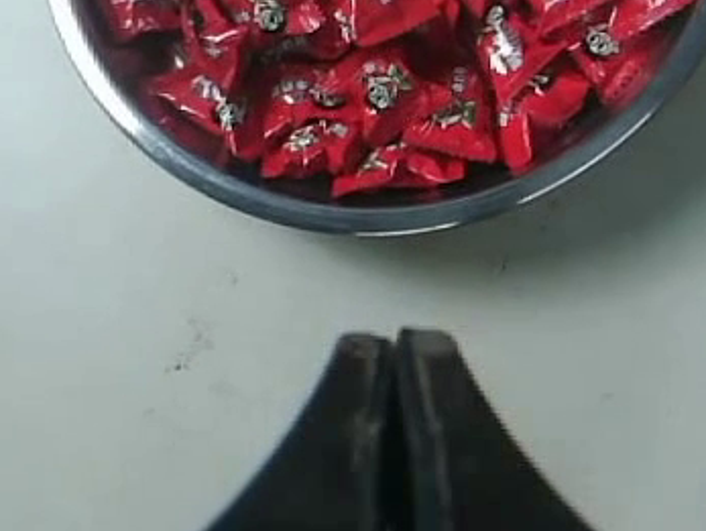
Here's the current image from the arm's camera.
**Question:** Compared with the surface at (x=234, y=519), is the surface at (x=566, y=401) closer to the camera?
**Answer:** No.

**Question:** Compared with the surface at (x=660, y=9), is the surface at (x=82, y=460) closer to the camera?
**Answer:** No.

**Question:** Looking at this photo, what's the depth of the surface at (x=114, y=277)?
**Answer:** Around 36.1 cm.

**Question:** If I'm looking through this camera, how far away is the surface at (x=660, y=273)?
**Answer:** Around 32.2 cm.

